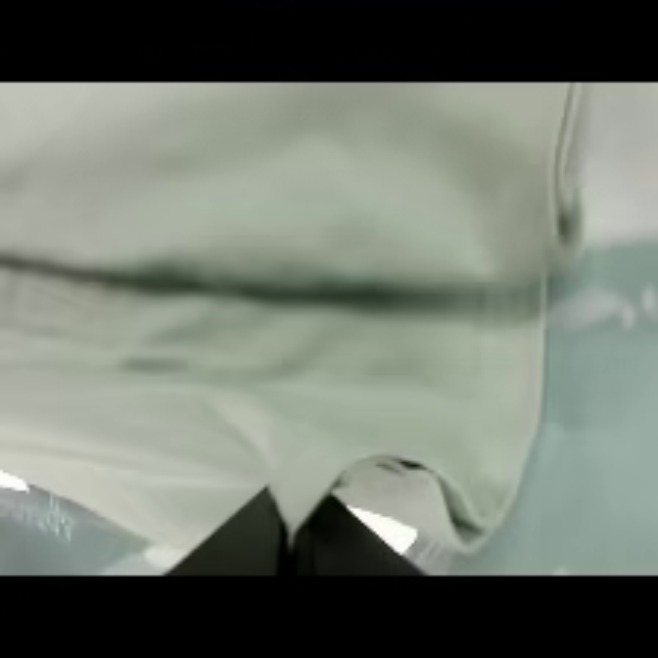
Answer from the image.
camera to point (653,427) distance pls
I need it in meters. Around 0.213m.
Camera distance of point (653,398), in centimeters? Around 20.9cm.
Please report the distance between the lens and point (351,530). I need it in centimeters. Around 15.4cm.
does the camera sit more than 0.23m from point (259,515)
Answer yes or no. No.
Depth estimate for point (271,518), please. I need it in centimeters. Around 16.2cm.
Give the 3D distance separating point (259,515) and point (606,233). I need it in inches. Around 5.2in.
